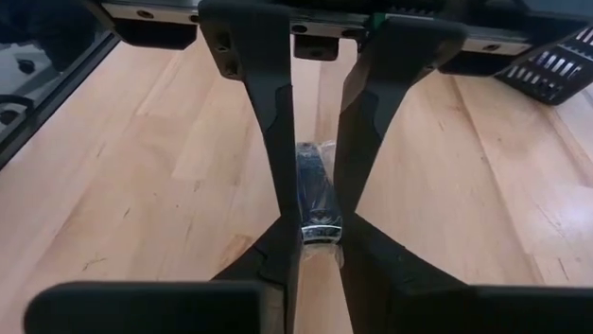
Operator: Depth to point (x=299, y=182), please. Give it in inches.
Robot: 5 in
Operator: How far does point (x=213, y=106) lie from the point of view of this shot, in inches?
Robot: 10 in
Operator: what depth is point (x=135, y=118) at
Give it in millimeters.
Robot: 230 mm
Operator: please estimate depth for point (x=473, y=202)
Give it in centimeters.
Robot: 21 cm
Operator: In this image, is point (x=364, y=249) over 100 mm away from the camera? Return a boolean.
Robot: false
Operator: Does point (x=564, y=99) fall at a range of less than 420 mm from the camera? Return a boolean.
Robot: true
